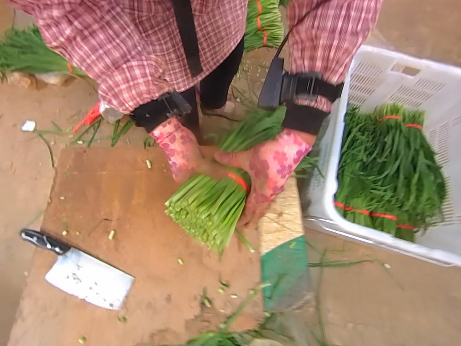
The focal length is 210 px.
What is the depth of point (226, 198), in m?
0.384
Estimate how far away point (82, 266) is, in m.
0.449
